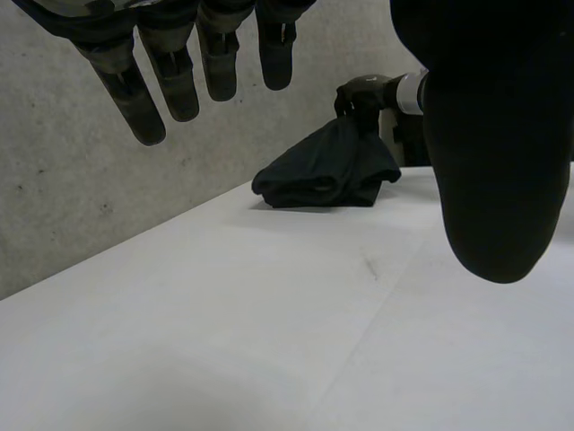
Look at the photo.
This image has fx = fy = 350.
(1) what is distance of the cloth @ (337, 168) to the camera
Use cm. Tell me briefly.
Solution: Close to 58.0 centimetres.
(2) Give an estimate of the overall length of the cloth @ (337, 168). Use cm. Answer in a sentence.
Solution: I make the cloth @ (337, 168) about 20.6 centimetres.
